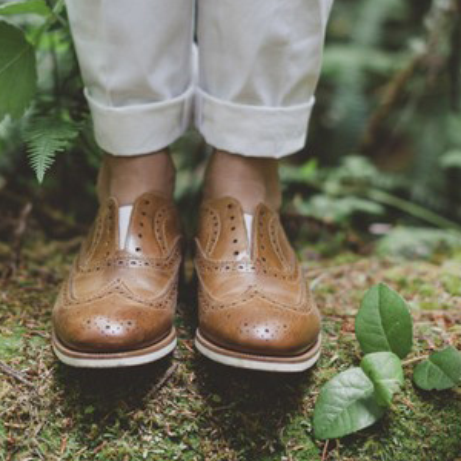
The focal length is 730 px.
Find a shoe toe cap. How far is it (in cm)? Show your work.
Position in the image: (109, 326)
Edge pixels: (54, 326), (169, 326)
Span in pixels = 169 - 54 = 115 px
Physical span: about 9.2 cm
Distance = focal length * physical span / span in pixels = 730 * 9.2 / 115 = 58.4 cm
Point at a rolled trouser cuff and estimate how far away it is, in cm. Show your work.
Position in the image: (252, 126)
Edge pixels: (194, 120), (308, 132)
Span in pixels = sqrt((308 - 194)^2 + (132 - 120)^2) = 115 px
Physical span: about 10.3 cm
Distance = focal length * physical span / span in pixels = 730 * 10.3 / 115 = 65.4 cm
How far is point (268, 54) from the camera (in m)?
0.621
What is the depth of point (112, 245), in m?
0.648
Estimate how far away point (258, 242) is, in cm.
65.1
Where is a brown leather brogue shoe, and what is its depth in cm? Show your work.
Position in the image: (122, 289)
Edge pixels: (91, 366), (159, 194)
Span in pixels = sqrt((159 - 91)^2 + (366 - 194)^2) = 185 px
Physical span: about 15.5 cm
Distance = focal length * physical span / span in pixels = 730 * 15.5 / 185 = 61.2 cm
